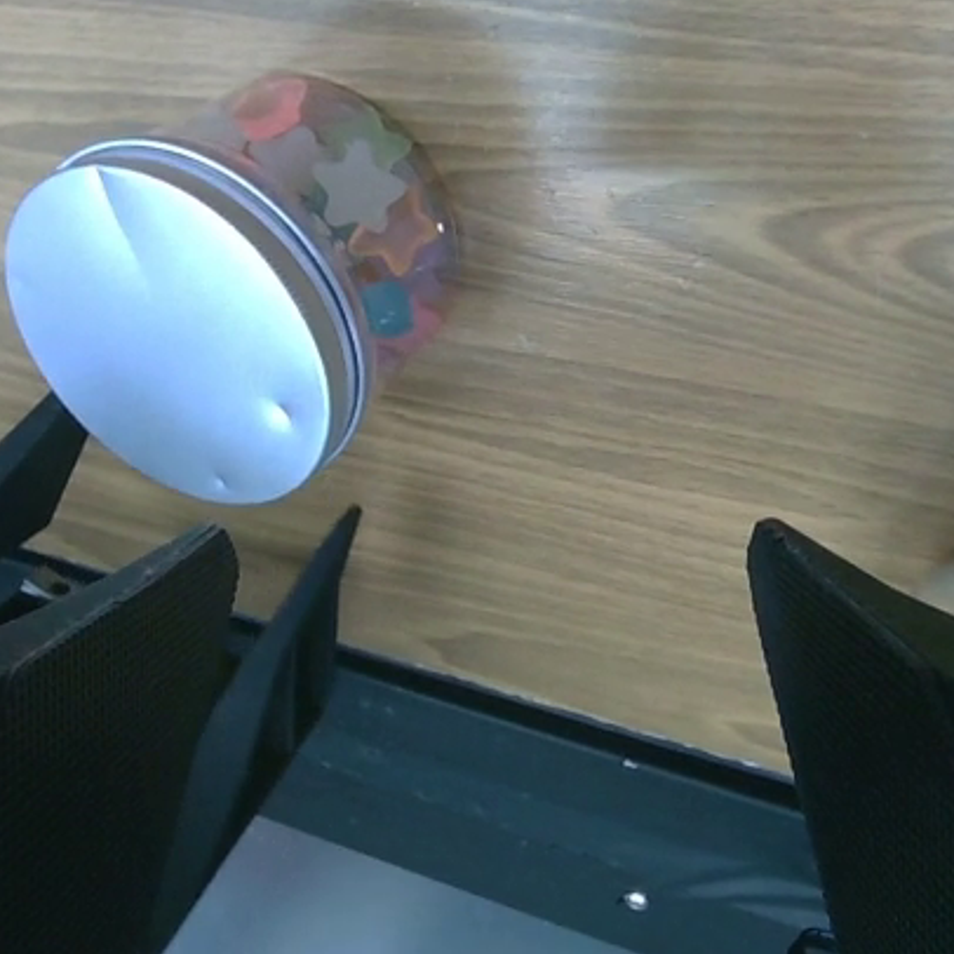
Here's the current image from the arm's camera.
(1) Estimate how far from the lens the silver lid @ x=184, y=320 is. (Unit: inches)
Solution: Estimated at 7.4 inches.
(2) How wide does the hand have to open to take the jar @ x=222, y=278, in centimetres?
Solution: 10.2 centimetres
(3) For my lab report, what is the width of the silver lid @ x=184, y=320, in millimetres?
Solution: 78 millimetres
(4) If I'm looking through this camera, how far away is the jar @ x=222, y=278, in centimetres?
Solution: 17.9 centimetres or so.
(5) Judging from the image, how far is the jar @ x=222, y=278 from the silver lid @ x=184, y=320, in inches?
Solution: Best guess: 0.6 inches.
